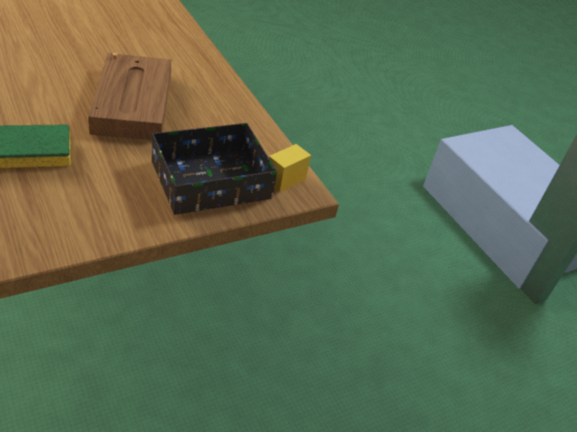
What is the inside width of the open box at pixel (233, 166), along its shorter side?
11.8cm.

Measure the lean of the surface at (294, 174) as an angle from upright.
0 deg.

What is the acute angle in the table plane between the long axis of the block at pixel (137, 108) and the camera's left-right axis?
87 deg.

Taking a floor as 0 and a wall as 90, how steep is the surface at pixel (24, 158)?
86 deg.

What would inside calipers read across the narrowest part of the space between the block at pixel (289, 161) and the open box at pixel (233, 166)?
0.5cm.

